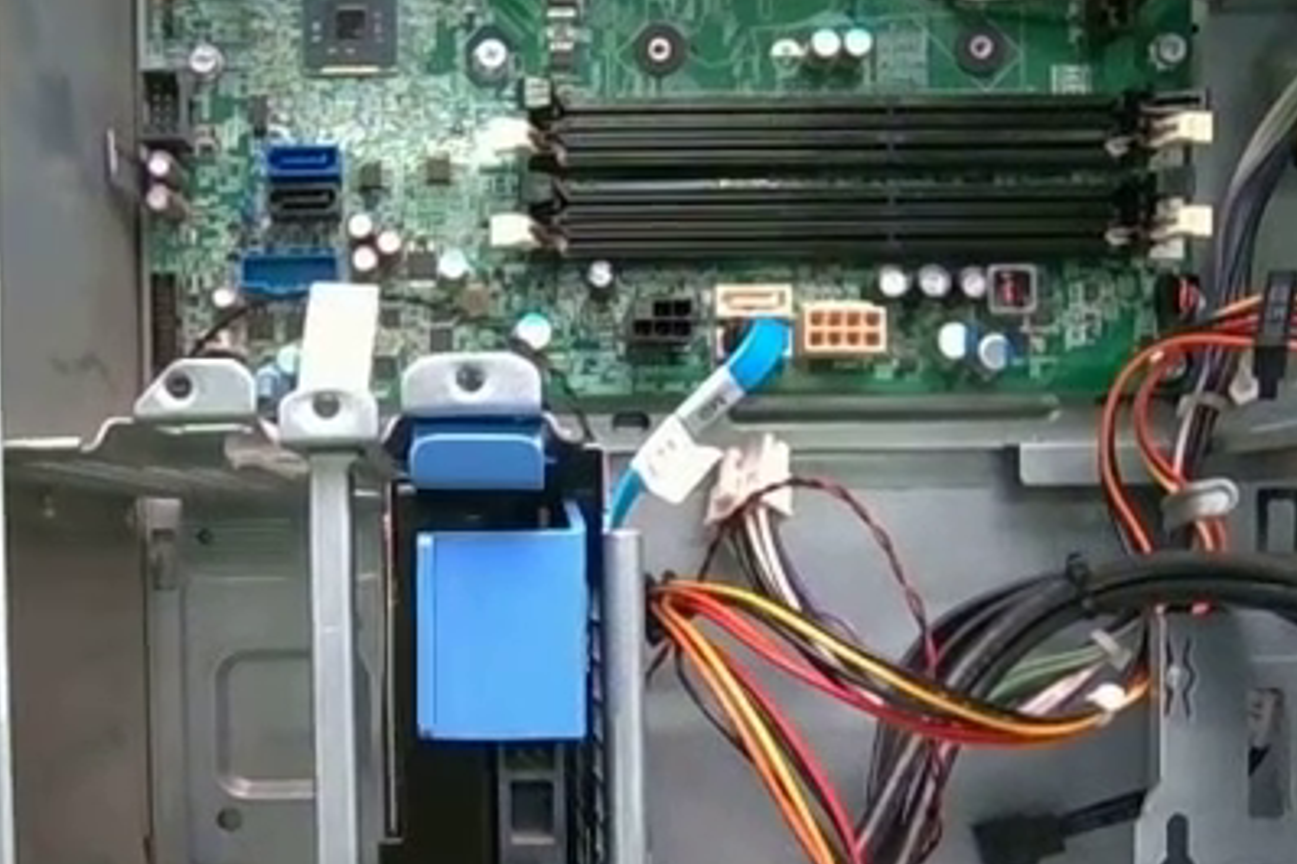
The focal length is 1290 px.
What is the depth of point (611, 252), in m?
0.292
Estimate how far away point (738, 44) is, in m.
0.299
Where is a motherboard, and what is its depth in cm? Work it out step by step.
Position in the image: (607, 70)
Endpoints: (145, 96), (1181, 96)
Size in pixels = 1181 - 145 = 1036 px
True size ≈ 23.5 cm
Distance = focal length · true size / size in pixels = 1290 · 23.5 / 1036 = 29.3 cm
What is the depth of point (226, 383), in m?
0.159
